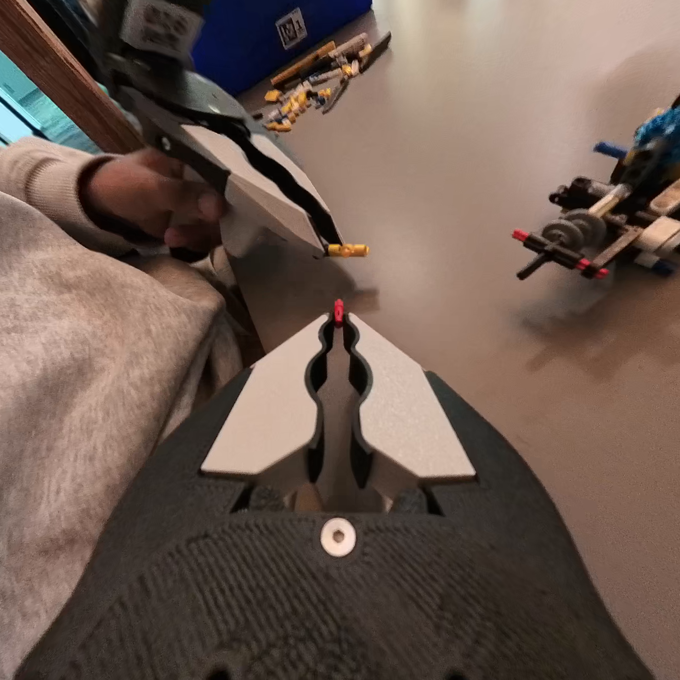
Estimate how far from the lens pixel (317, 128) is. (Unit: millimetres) approximately 325 millimetres
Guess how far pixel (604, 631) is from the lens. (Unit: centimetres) approximately 4.3 centimetres
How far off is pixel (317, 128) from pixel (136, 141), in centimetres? approximately 175.1 centimetres
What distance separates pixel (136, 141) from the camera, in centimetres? approximately 148.9 centimetres
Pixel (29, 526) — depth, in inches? approximately 4.3 inches
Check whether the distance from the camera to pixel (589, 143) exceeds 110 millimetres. yep
